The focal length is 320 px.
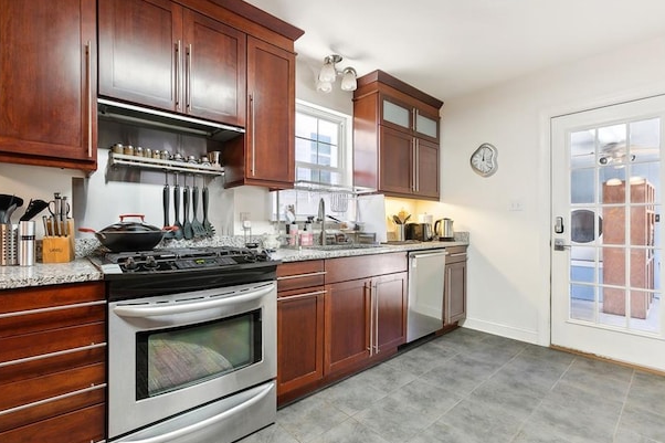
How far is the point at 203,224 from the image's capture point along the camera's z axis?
7.31 feet

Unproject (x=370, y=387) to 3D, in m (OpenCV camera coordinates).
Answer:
(0.26, 1.14, 2.21)

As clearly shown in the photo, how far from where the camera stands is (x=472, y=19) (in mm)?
2309

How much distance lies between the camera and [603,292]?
278cm

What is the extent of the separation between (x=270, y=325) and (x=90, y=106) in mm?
1459

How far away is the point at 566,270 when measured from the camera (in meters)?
2.96

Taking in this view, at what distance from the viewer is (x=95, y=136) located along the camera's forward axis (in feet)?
5.37

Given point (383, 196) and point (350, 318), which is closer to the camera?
point (350, 318)

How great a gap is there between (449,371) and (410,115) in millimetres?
2489

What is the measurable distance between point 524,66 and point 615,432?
2.88 meters

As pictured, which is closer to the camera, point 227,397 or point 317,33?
point 227,397

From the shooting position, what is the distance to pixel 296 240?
261 cm

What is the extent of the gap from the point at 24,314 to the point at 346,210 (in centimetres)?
246

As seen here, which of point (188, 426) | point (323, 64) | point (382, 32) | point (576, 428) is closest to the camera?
point (188, 426)

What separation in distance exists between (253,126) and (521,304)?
297 cm

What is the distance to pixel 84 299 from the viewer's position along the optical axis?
4.17 ft

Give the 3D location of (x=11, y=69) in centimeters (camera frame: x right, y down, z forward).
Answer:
(-142, -67, 142)

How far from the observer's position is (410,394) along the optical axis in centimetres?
211

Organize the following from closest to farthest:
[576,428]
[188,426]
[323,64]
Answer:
[188,426], [576,428], [323,64]

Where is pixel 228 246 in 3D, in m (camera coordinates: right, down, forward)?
(-0.71, 0.17, 2.18)

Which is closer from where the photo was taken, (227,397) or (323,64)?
(227,397)

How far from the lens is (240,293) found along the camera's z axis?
166cm

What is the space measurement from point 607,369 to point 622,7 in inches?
103
